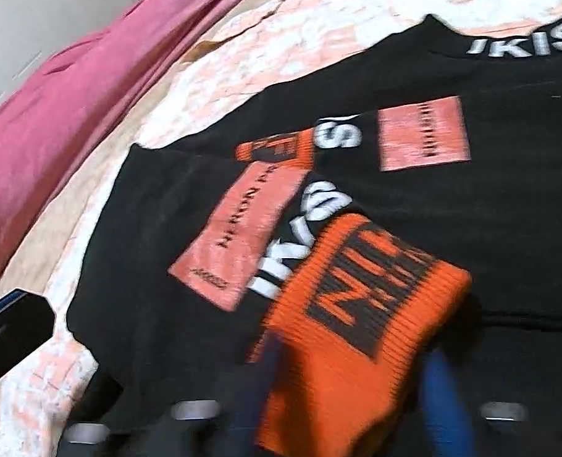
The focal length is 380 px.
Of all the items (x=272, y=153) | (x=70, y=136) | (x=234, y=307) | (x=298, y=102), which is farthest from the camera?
(x=70, y=136)

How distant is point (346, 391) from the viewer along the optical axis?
0.101 m

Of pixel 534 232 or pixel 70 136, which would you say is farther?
pixel 70 136

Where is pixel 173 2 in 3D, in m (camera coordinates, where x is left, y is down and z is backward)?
(0.239, -0.453, -0.651)

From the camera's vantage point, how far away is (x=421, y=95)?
186 mm

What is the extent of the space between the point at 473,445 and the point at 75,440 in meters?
0.086

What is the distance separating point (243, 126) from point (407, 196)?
0.451ft

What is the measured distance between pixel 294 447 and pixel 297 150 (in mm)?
139

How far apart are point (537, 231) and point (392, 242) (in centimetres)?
5.5

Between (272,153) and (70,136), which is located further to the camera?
(70,136)

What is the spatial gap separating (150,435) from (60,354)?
229mm

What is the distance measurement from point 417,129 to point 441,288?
0.099 m

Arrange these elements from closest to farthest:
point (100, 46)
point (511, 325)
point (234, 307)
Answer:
point (511, 325) → point (234, 307) → point (100, 46)

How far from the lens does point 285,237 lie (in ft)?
0.478

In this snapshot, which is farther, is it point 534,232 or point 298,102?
point 298,102

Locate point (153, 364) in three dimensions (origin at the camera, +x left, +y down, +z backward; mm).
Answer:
(59, 58, -154)

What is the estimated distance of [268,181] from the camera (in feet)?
0.564

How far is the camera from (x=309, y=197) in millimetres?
150

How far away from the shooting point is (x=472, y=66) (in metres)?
0.181

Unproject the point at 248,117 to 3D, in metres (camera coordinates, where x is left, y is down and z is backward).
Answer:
(0.024, -0.077, -0.256)

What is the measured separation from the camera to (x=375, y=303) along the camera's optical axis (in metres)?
0.109

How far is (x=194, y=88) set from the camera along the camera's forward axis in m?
0.433

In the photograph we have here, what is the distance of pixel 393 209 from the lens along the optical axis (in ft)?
0.502
